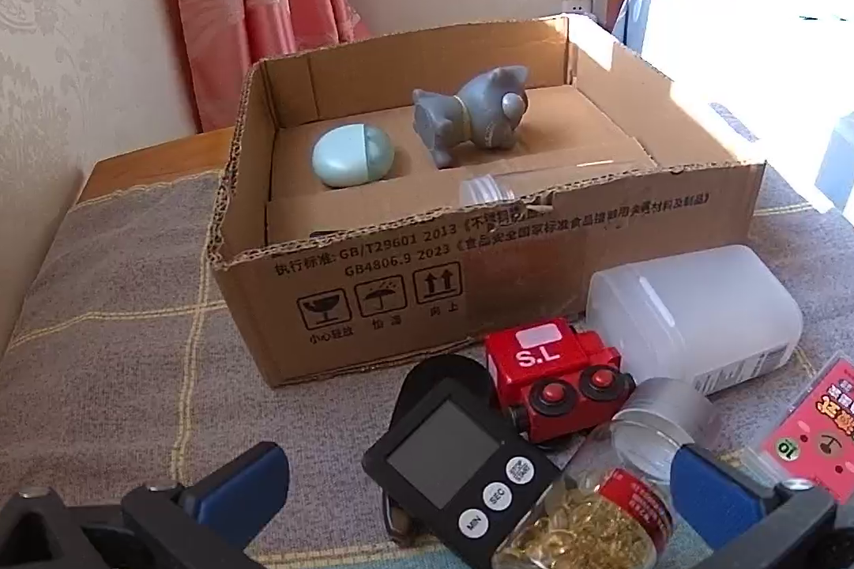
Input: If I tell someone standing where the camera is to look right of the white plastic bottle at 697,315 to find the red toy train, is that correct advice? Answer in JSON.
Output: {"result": "no"}
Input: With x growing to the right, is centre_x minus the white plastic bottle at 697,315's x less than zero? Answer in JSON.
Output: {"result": "yes"}
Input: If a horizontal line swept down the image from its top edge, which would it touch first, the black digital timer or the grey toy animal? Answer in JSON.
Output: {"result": "the grey toy animal"}
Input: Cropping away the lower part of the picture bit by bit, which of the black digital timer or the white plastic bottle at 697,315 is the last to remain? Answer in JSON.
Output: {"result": "the white plastic bottle"}
